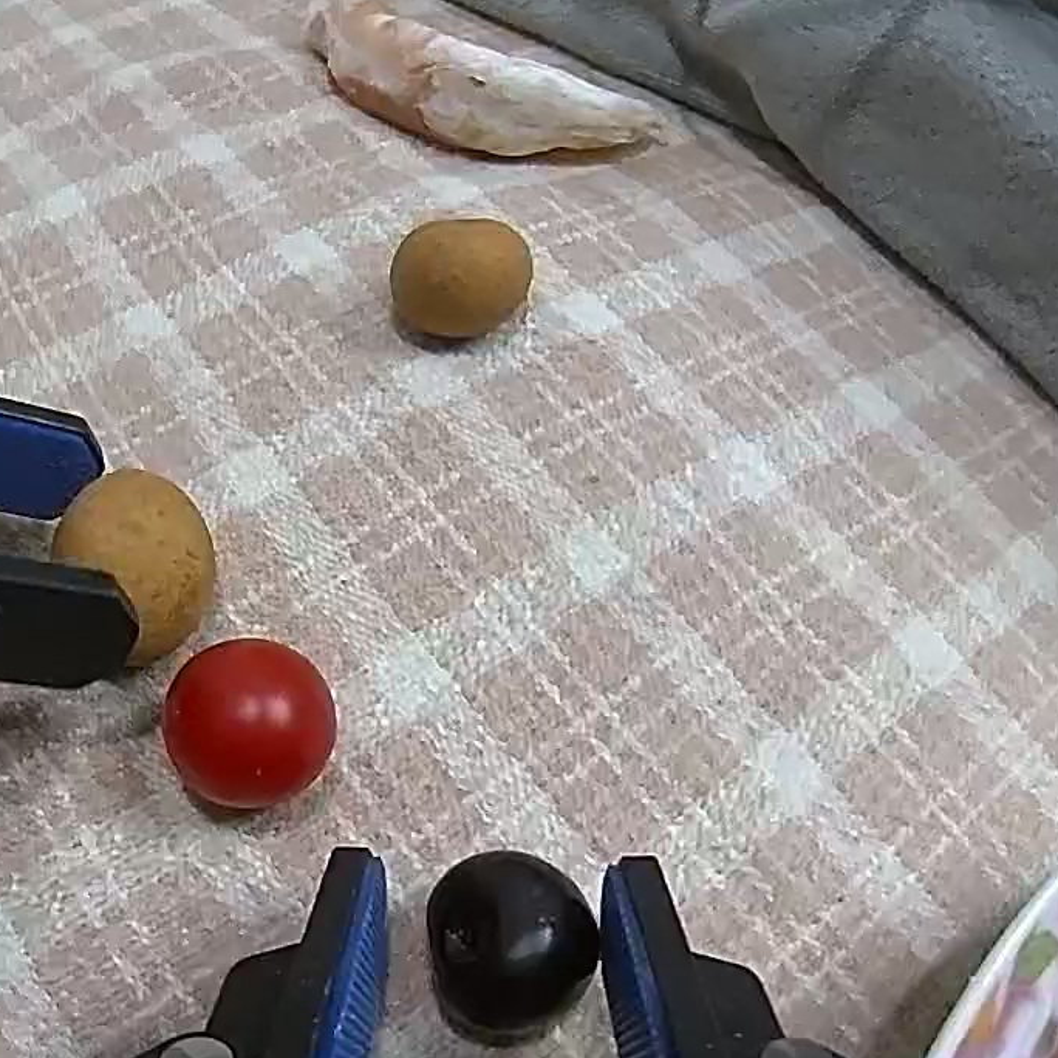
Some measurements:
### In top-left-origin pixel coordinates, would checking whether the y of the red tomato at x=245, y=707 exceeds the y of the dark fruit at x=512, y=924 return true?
No.

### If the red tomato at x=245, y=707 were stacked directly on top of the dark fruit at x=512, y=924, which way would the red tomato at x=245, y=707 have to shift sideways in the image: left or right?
Right.

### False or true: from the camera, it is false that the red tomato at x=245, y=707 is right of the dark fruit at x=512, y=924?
True.

